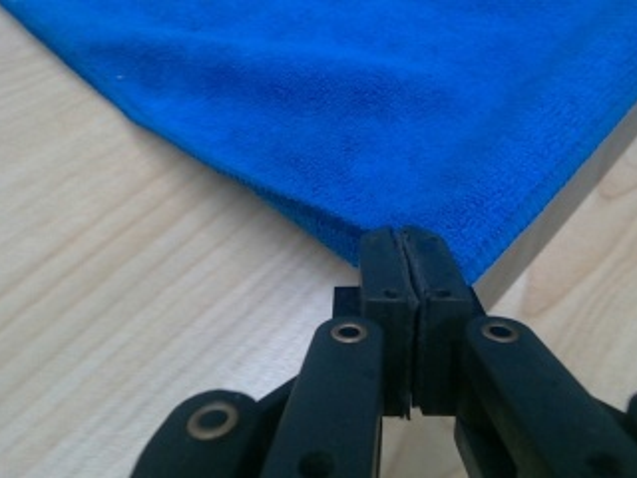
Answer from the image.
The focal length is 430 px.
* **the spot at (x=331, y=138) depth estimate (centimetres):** 16.2
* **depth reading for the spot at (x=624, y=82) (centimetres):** 15.8
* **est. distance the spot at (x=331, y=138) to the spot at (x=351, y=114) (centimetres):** 1.3
